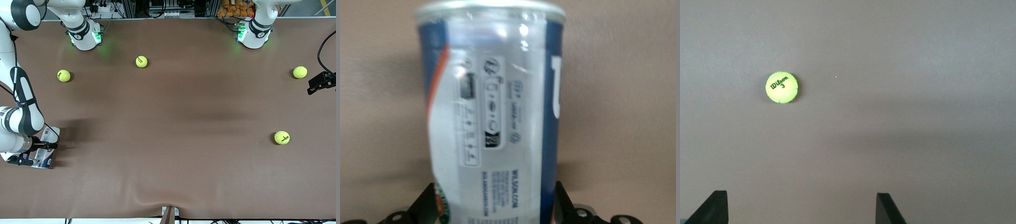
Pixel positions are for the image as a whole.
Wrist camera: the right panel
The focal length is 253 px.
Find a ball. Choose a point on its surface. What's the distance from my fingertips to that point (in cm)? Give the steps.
Where the fingertips would meet: at (802, 206), depth ~ 16.4 cm
Ball: at (781, 87), depth ~ 51.9 cm
Ahead = object depth - fingertip depth = 51.9 - 16.4 = 35.5 cm
Right of the fingertips ~ -6.5 cm
Down from the fingertips ~ -11.1 cm
Distance = sqrt(ahead**2 + right**2 + down**2) = sqrt(35.5**2 + (-6.5)**2 + (-11.1)**2) = 37.8 cm
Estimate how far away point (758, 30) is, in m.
0.563
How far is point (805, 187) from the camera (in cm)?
61.0
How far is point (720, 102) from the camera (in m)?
0.583
